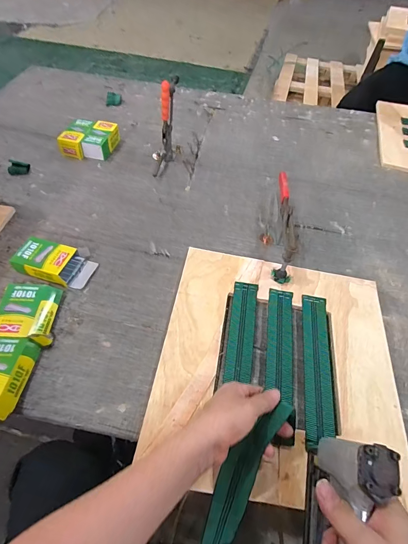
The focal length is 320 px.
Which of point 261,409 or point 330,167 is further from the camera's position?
point 330,167

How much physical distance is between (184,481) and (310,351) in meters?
0.325

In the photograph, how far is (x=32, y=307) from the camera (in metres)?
0.589

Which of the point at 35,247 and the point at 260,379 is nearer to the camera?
the point at 260,379

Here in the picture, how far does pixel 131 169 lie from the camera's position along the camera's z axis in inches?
35.43

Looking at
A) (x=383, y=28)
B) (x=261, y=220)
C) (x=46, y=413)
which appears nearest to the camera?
(x=46, y=413)

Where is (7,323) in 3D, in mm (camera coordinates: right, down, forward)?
(-344, 91, 558)

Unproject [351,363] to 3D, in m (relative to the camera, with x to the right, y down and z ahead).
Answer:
(0.259, 0.162, 0.568)

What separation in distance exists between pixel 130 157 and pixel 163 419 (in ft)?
2.370

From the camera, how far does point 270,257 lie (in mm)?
725

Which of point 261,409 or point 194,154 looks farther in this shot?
point 194,154

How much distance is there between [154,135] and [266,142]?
35.6 cm

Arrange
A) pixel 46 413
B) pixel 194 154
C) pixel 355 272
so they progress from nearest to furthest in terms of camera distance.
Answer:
pixel 46 413 < pixel 355 272 < pixel 194 154

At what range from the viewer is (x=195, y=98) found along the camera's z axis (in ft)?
3.832

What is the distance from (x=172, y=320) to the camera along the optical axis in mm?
599

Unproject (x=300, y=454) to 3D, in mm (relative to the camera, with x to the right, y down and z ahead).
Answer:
(142, 268, 473)

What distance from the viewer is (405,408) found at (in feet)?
1.779

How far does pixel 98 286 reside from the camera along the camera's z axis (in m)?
0.650

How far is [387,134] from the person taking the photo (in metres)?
1.056

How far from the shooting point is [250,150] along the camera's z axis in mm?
994

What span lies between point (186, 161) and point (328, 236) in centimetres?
45.2

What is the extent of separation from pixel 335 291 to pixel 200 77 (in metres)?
2.430

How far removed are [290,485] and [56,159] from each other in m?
0.945
